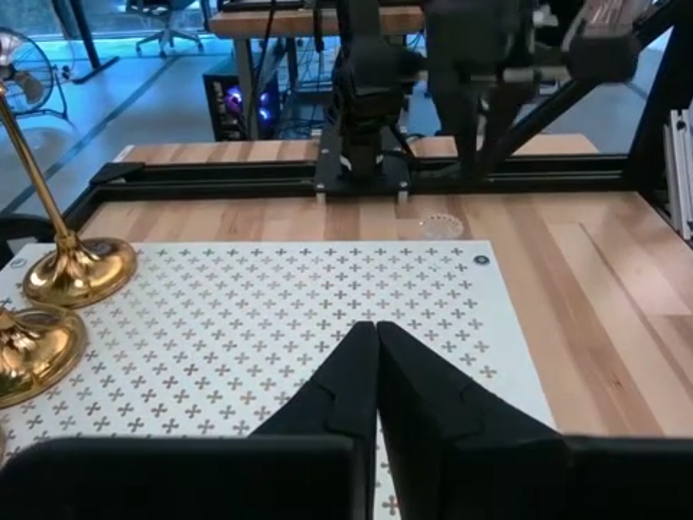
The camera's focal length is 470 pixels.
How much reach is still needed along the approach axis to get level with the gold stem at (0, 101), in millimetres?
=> The gold stem at (0, 101) is 156 millimetres ahead.
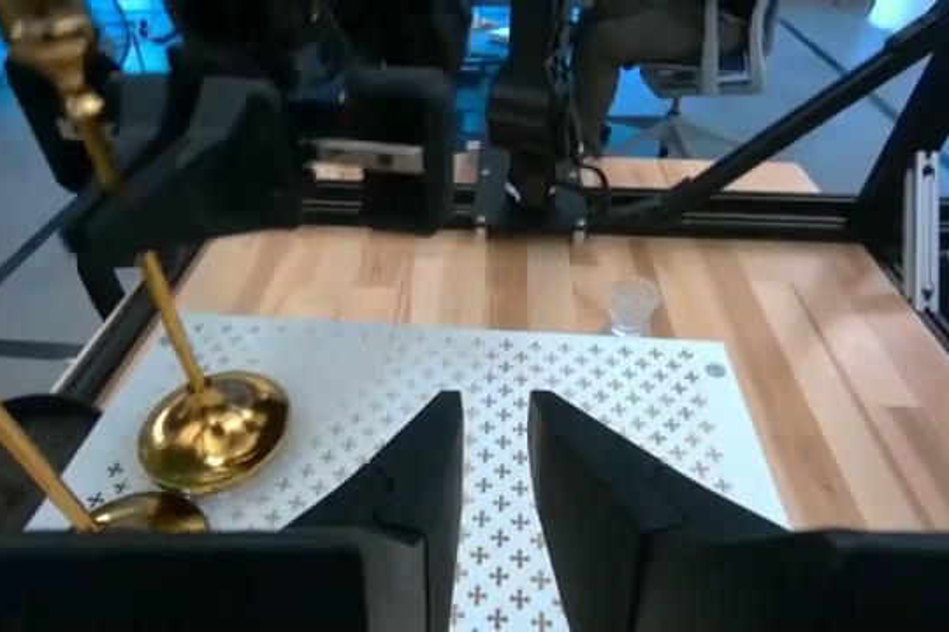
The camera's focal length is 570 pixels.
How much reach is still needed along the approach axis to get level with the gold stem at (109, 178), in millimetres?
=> The gold stem at (109, 178) is 102 millimetres ahead.
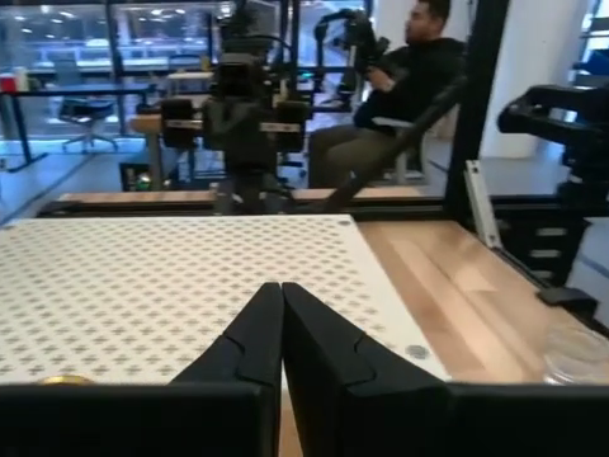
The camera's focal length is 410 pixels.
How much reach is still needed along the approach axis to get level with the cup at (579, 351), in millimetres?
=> The cup at (579, 351) is 159 millimetres ahead.
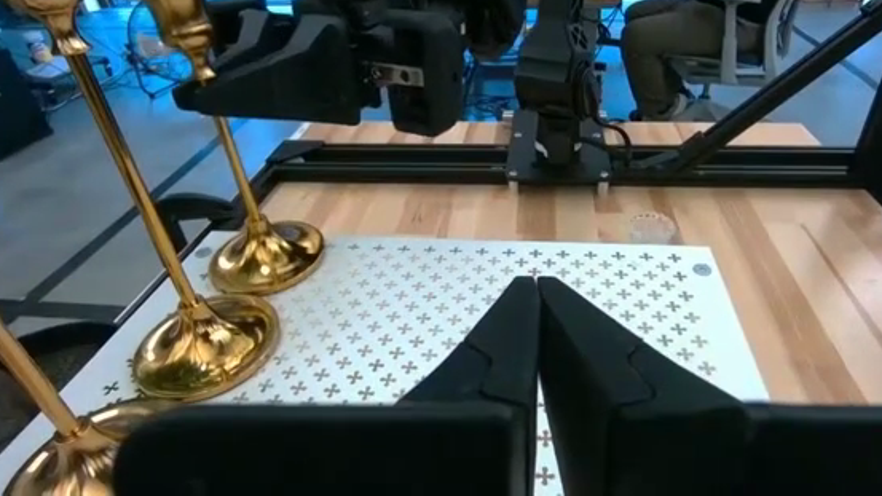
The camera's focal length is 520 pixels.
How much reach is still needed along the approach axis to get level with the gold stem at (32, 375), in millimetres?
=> The gold stem at (32, 375) is 56 millimetres ahead.
